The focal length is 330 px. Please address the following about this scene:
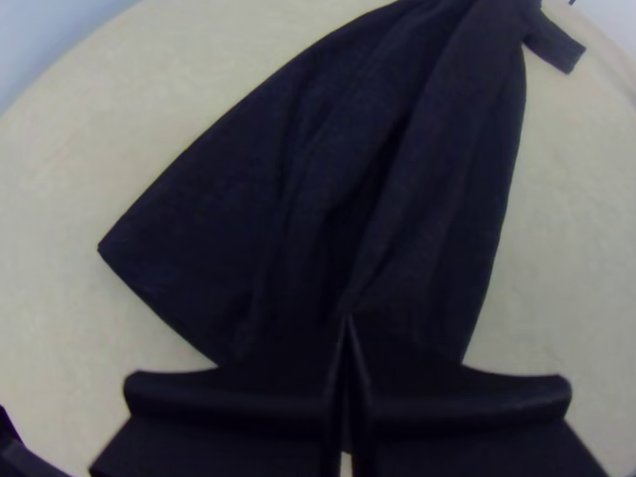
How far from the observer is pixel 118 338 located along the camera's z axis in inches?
6.35

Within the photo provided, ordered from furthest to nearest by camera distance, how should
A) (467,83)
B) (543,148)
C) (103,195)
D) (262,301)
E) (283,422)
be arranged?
(543,148), (467,83), (103,195), (262,301), (283,422)

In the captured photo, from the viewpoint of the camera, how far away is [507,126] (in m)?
0.226

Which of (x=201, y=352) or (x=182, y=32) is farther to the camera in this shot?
(x=182, y=32)

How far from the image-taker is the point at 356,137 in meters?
0.190

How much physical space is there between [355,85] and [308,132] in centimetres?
5.4

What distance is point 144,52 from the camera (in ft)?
0.771

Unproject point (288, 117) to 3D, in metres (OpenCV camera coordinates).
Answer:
(-0.020, -0.080, 0.207)

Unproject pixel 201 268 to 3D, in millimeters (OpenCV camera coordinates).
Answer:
(-62, 16, 166)

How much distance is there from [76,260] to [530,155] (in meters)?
0.357

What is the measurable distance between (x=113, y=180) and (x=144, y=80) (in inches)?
3.77

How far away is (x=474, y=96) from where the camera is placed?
0.213 m

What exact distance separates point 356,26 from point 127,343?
300mm

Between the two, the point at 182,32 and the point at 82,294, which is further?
the point at 182,32

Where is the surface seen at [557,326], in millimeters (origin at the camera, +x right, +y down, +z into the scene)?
(173, 64, 187)

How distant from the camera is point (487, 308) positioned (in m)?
0.187

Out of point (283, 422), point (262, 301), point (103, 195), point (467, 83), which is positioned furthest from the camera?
point (467, 83)

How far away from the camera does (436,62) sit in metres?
0.225

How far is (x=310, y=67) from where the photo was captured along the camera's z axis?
0.224 meters

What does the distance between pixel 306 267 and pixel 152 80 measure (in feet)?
0.672

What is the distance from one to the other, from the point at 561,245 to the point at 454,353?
0.446 feet

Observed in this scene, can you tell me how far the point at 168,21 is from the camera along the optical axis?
0.252 metres

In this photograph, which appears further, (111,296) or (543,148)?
(543,148)
